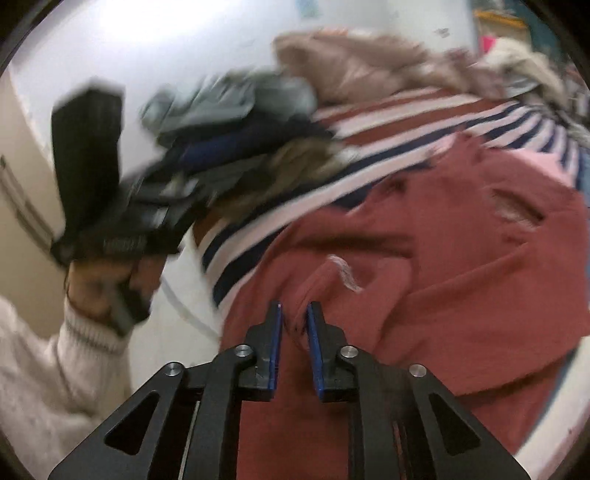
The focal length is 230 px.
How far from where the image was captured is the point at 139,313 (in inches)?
6.68

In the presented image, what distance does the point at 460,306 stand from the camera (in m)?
0.140

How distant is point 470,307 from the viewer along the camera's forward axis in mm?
135

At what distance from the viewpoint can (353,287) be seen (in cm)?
17.6

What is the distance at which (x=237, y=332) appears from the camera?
0.189 metres

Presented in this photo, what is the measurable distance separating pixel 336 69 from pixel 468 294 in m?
0.663

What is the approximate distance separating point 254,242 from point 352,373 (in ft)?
0.767

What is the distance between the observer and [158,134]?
21.2 centimetres

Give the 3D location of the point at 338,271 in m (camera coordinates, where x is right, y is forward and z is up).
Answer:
(0.040, 0.183, -0.018)

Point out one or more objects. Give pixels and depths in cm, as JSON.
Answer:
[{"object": "red garment", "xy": [424, 276], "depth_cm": 17.0}]

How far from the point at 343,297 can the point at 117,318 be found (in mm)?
201

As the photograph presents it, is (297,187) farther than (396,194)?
Yes

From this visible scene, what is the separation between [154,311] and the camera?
0.977 m

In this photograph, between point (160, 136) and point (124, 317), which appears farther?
point (160, 136)

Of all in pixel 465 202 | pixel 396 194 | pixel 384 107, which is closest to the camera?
pixel 465 202

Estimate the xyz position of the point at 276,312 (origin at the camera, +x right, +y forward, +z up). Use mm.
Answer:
(-7, 106, -30)

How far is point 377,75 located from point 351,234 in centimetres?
67.9

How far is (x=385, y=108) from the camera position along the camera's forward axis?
51.7 cm
